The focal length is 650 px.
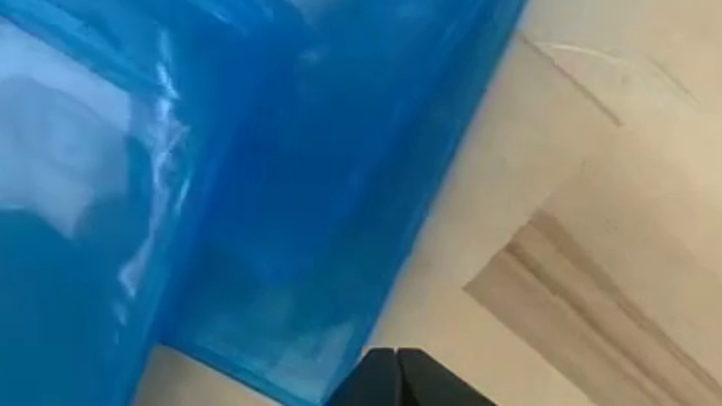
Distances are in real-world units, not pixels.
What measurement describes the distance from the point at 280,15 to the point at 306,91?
1.5 centimetres

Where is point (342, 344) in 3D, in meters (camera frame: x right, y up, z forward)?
(-0.004, -0.031, 0.141)

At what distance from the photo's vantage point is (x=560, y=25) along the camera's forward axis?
0.123 meters

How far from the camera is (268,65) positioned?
0.425 ft

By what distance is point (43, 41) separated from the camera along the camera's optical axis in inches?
5.24

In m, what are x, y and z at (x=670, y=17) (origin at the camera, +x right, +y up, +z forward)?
(0.053, 0.032, 0.119)

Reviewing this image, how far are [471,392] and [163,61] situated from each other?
0.287 ft

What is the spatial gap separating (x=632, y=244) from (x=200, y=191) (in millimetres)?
86

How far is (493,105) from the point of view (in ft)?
0.418

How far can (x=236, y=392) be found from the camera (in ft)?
0.494

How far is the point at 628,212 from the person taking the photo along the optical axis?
0.411 feet

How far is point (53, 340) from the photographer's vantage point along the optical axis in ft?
0.485

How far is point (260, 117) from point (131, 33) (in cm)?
3.0

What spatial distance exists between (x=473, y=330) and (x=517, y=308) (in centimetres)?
1.0

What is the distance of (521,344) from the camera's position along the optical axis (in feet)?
0.439

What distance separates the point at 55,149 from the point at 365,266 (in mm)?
70

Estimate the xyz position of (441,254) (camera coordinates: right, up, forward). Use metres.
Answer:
(0.016, -0.011, 0.134)

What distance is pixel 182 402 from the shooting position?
154 millimetres

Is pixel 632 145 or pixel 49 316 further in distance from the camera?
pixel 49 316
